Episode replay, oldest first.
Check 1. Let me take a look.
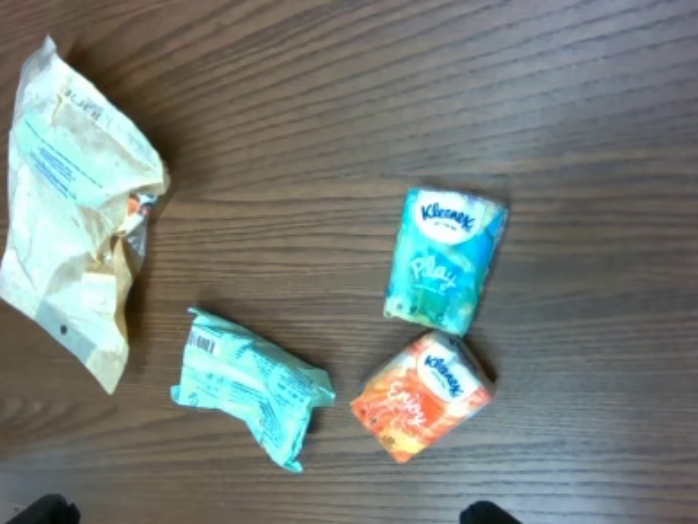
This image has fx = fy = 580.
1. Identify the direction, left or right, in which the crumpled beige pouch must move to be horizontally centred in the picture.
right
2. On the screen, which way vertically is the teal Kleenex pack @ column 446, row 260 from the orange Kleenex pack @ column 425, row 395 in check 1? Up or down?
up
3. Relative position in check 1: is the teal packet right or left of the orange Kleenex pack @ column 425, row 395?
left
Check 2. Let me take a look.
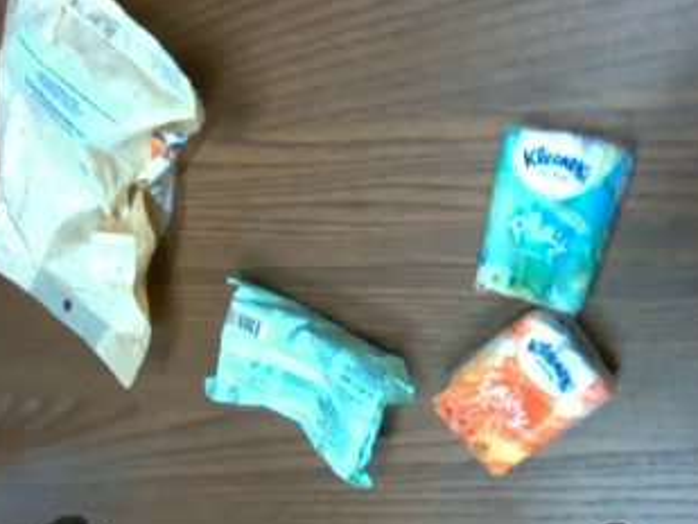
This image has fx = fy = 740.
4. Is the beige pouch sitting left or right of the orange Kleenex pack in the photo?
left
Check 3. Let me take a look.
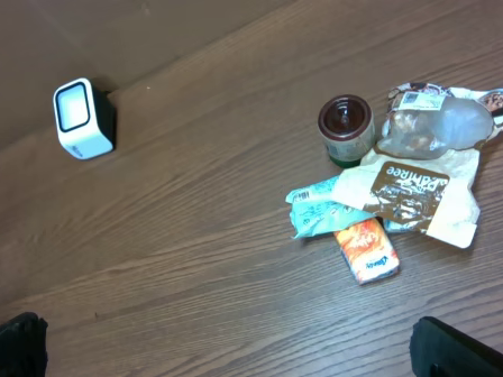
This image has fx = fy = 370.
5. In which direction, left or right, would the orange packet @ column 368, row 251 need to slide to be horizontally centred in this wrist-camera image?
left
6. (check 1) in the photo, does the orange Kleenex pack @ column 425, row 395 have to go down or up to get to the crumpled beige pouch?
up
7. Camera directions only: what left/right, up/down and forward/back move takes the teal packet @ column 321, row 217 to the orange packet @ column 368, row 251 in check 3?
right: 50 millimeters, down: 40 millimeters, back: 25 millimeters
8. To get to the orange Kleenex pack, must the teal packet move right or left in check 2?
right
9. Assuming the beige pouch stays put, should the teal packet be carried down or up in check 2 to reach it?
up
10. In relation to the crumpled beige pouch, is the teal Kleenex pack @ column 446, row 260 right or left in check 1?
right
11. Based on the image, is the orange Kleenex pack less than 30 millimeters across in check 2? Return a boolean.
false
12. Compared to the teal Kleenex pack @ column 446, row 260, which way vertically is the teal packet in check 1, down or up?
down
